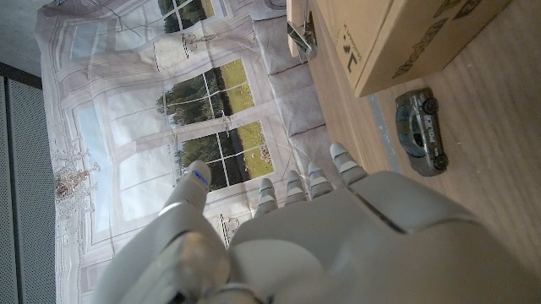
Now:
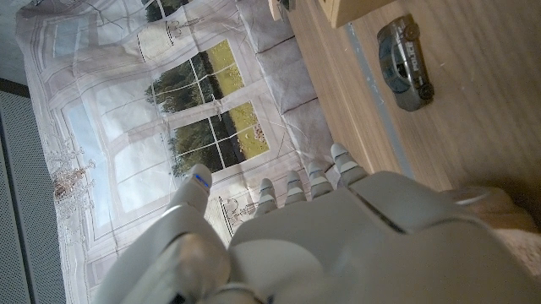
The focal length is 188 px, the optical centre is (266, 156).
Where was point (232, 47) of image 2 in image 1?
[246, 66]
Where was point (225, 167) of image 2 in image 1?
[229, 185]
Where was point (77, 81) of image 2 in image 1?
[91, 84]
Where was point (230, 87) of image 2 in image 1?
[240, 105]
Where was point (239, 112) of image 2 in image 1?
[247, 131]
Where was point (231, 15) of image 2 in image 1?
[247, 35]
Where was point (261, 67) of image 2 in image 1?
[272, 89]
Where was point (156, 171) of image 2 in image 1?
[161, 182]
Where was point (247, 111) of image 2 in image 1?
[255, 130]
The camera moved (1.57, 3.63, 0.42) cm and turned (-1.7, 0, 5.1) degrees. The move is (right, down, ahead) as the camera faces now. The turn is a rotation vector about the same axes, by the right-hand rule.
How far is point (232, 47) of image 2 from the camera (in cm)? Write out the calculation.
Match in image 1: (246, 66)
Lens distortion: small, but non-square pixels can throw off triangulation
Depth ≈ 56.0 cm
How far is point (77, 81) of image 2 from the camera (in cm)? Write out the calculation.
Match in image 1: (91, 84)
Lens distortion: small, but non-square pixels can throw off triangulation
Depth ≈ 57.7 cm
